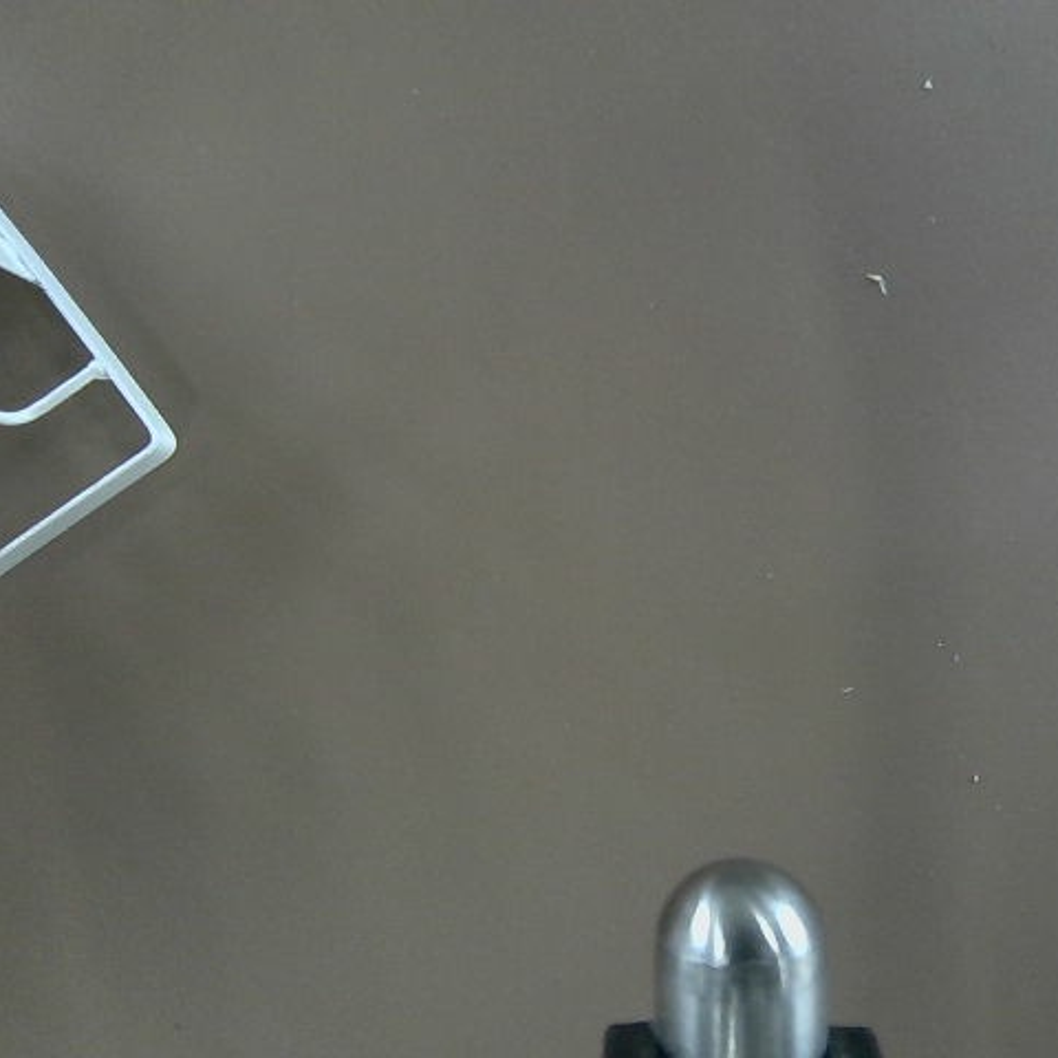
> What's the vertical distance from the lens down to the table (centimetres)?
30.2
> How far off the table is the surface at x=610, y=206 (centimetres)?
0.0
